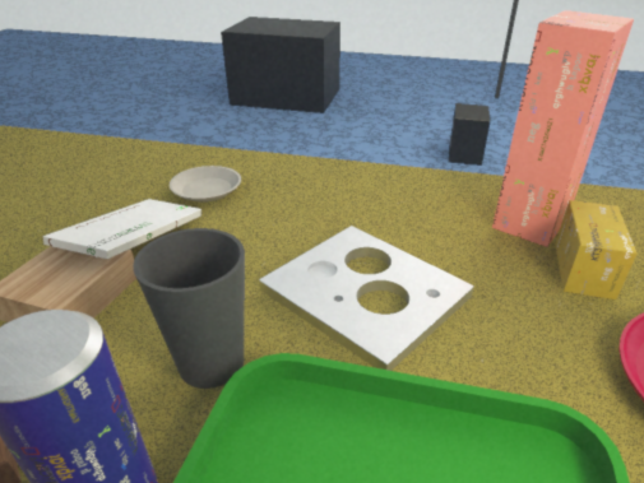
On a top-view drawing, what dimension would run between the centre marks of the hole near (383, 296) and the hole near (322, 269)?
6.6 cm
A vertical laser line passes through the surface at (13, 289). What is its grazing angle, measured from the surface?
90°
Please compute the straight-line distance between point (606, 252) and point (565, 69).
16.3 cm
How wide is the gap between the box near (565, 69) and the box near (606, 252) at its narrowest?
0.4 cm
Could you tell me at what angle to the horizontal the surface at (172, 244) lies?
83°
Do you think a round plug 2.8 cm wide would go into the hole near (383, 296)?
yes
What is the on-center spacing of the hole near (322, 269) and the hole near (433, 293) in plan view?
10.3 cm
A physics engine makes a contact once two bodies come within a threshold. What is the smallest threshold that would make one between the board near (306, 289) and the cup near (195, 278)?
5.6 cm
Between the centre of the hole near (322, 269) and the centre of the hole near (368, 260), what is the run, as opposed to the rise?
4.6 cm
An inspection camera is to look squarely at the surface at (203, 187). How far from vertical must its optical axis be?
0°
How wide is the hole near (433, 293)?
1.3 cm
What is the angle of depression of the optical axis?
34°
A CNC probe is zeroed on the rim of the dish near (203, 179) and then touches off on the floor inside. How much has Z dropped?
1.0 cm
